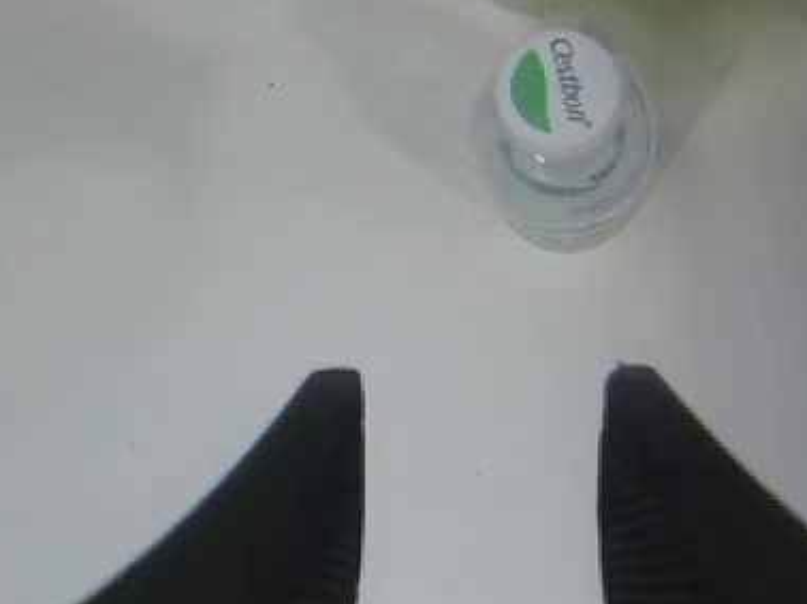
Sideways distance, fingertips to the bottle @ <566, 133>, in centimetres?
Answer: 2 to the right
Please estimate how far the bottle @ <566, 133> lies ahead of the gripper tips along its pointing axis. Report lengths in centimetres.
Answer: 15
